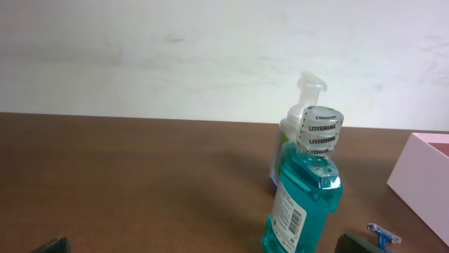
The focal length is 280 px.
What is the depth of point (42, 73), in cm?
56.8
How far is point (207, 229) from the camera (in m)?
0.34
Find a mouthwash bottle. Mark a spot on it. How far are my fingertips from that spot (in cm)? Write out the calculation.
Where the fingertips would meet: at (204, 250), depth ≈ 9.5 cm
Mouthwash bottle: at (310, 189), depth ≈ 22.5 cm
Forward = object depth - fingertip depth = 22.5 - 9.5 = 13.0 cm
Right of the fingertips ≈ 8.6 cm
Down from the fingertips ≈ -0.4 cm
Total distance = sqrt(forward^2 + right^2 + down^2) = sqrt(13.0^2 + 8.6^2 + (-0.4)^2) = 15.6 cm
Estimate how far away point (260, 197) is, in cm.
39.8
